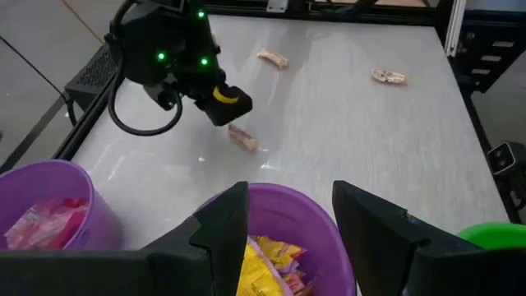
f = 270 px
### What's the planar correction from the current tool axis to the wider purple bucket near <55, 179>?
289 mm left; 100 mm down

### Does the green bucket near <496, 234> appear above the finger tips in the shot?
no

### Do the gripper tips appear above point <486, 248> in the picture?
yes

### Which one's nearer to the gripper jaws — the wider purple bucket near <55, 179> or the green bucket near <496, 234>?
green bucket

